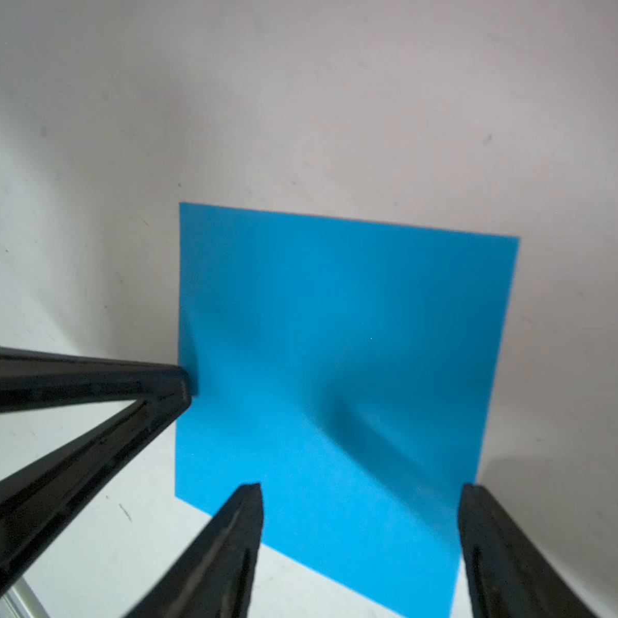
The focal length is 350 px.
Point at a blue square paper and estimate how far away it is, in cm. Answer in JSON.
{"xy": [342, 320], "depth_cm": 11.1}
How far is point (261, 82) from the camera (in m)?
0.109
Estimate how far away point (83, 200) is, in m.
0.149
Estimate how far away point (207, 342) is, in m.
0.134
